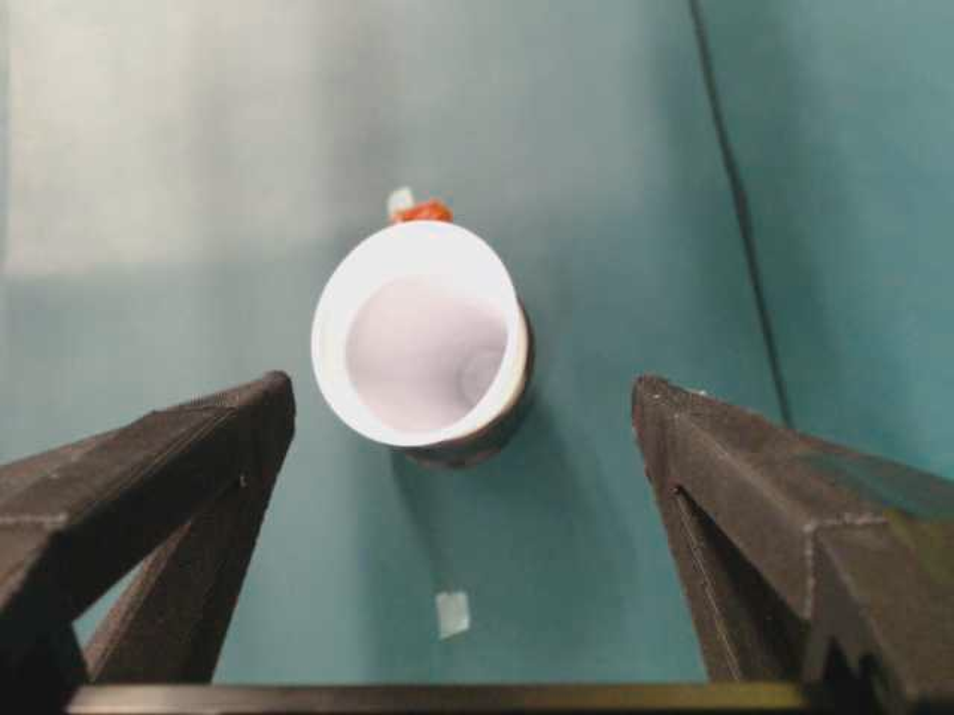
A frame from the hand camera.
Looking through the camera, the holder @ x=477, y=438 is about 35.4 cm away.
The cup @ x=421, y=343 is roughly 7.8 cm across.
From the viewpoint of this photo, the cup @ x=421, y=343 is 37.9 cm away.
